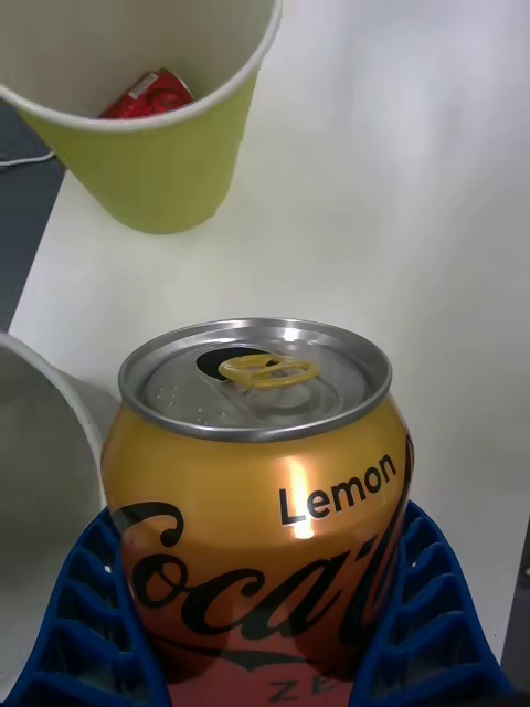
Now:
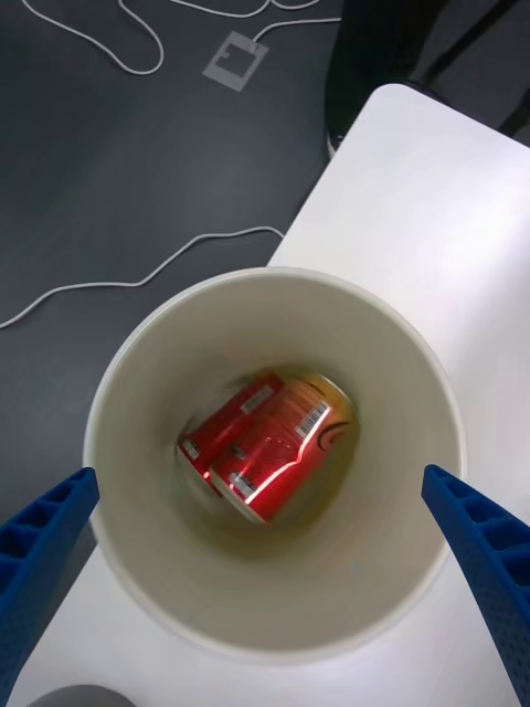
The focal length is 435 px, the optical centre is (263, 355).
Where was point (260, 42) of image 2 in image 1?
out of view
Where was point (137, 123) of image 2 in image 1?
out of view
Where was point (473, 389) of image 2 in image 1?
[352, 85]
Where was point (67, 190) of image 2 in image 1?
out of view
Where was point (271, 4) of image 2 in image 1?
out of view
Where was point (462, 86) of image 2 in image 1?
out of view
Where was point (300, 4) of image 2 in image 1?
out of view
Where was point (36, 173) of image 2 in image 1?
out of view
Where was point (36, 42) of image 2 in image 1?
out of view
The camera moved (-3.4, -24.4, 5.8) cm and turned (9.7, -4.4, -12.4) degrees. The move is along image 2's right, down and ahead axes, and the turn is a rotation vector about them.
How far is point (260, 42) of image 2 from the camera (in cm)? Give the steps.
Same point in image 1: out of view, so can't triangulate
Depth ≈ 162.4 cm
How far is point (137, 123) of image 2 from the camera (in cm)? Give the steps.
Same point in image 1: out of view, so can't triangulate
Depth ≈ 148.5 cm
